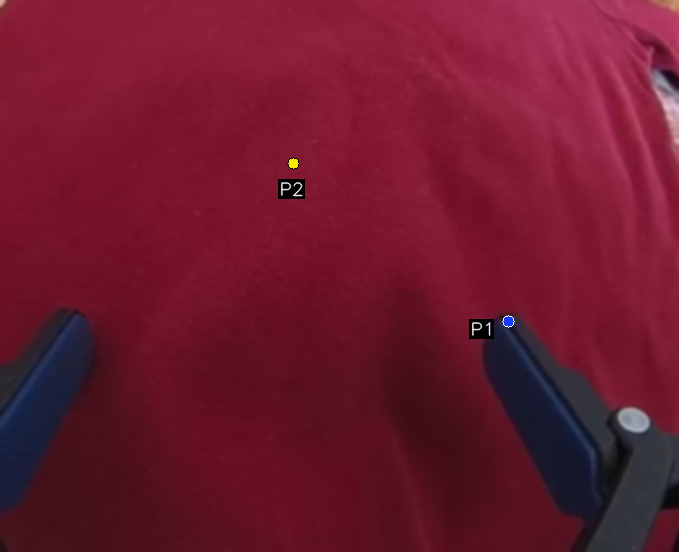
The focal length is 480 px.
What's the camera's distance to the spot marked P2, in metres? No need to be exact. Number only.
0.14

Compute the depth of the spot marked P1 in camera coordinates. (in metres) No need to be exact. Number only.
0.11

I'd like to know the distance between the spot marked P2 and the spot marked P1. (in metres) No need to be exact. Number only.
0.08

